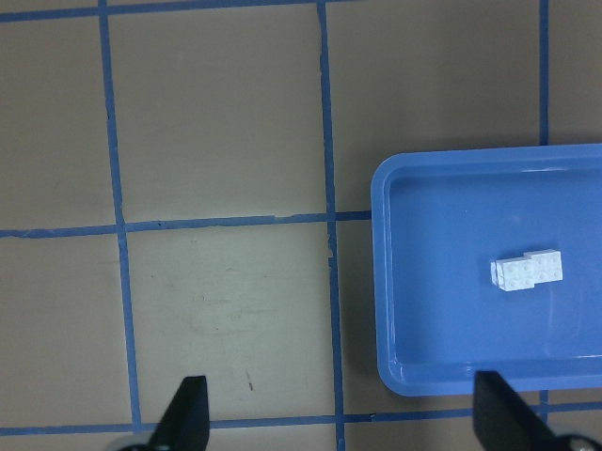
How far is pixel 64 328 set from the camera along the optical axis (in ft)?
1.678

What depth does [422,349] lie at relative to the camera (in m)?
0.505

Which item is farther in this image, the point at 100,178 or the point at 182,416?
the point at 100,178

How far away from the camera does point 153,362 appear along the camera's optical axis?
20.20 inches

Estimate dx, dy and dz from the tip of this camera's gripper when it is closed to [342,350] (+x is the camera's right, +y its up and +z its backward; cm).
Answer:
(3.3, -8.7, -34.8)

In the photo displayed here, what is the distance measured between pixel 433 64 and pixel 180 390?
456 mm

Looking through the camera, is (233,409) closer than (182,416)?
No

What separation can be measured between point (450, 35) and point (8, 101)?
500 mm

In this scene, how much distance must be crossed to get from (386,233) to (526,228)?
16.0 centimetres

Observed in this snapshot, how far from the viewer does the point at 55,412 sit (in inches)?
20.46

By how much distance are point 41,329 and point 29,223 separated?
12.6cm

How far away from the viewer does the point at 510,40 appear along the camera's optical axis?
1.576 ft

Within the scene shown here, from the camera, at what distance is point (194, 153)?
0.494 metres

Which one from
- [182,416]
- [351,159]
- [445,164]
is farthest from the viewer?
[351,159]

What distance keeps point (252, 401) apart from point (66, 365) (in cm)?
22.5

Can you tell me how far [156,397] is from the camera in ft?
1.695

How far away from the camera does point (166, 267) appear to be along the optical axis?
504 millimetres

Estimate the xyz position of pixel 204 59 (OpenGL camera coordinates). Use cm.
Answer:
(-11.0, 18.7, -48.6)

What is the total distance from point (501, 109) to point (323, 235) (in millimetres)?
244

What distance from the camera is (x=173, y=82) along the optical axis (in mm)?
488

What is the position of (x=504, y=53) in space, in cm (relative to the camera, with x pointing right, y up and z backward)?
(22.2, 19.3, -48.1)

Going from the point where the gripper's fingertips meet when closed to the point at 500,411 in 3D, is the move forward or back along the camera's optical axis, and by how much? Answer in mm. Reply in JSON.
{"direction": "back", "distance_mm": 36}

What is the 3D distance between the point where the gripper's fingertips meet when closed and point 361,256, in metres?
0.345

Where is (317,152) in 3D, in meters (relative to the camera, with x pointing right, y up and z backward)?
(0.016, 0.084, -0.492)

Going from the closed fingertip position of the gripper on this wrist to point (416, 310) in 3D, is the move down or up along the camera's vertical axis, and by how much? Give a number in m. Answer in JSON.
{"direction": "down", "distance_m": 0.038}

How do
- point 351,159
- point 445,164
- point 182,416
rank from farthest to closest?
point 351,159, point 445,164, point 182,416
